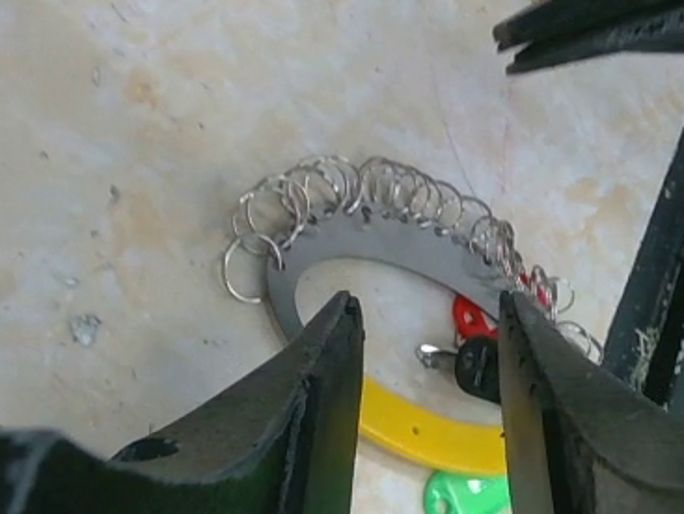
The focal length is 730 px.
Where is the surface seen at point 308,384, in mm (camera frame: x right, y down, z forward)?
(-4, 17, 98)

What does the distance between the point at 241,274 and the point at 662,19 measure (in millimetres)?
157

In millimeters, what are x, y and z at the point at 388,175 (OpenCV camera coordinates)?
(19, -33, 291)

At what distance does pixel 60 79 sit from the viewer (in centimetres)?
23.8

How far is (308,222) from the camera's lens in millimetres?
264

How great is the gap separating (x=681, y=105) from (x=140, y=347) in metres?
0.364

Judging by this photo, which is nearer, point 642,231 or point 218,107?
point 218,107

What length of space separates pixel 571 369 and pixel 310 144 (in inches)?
7.50

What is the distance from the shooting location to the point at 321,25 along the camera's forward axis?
0.303m

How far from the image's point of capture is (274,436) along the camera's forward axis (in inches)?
3.16

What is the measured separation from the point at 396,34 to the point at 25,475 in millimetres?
311

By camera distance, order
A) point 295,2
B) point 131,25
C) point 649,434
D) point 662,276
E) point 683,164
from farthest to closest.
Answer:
point 683,164 → point 662,276 → point 295,2 → point 131,25 → point 649,434

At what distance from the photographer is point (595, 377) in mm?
99

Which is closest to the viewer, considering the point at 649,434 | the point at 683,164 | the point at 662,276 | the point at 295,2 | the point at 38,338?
the point at 649,434

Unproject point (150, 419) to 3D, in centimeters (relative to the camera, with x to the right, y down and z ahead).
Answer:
(-5.3, 4.6, 21.5)

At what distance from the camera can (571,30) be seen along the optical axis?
0.452 feet

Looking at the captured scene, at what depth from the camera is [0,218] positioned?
21.5 centimetres

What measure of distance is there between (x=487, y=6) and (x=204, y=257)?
217mm

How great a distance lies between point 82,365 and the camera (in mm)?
211

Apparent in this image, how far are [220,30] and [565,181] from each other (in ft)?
0.582

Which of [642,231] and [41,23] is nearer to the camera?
[41,23]

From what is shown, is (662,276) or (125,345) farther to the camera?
(662,276)

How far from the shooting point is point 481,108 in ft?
1.098
